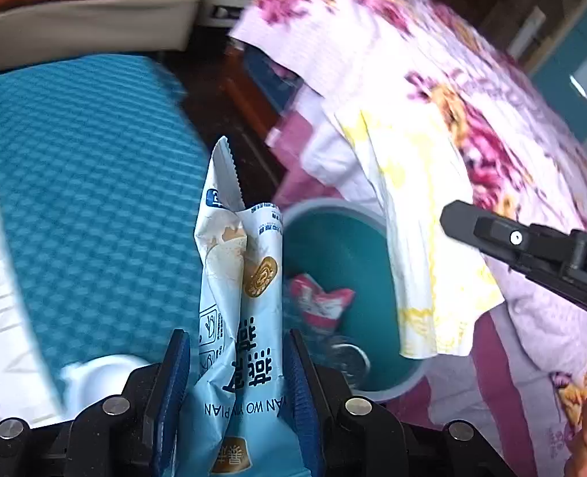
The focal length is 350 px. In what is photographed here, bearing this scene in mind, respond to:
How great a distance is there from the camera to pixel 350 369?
388 mm

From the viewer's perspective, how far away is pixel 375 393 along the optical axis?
0.311 metres

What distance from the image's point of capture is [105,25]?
2.489 ft

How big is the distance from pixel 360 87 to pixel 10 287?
0.519m

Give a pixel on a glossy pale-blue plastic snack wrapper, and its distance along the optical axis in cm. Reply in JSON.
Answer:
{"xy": [238, 340], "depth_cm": 9.6}

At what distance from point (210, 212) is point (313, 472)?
80 millimetres

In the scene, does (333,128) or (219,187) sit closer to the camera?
(219,187)

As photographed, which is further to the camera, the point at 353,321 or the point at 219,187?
the point at 353,321

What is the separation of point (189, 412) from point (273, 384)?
23 mm

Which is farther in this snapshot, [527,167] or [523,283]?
[527,167]

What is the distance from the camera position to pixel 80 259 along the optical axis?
8.04 inches

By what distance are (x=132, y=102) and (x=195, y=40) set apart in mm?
1238

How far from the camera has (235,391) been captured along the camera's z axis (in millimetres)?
87

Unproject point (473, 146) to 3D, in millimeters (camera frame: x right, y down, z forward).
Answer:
(255, -127, 435)

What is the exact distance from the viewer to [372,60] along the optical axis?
502 mm

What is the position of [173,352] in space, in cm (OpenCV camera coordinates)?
(-3.3, 3.2, 9.1)

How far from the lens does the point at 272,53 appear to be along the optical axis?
2.057 ft

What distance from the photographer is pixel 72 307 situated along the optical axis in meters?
0.186
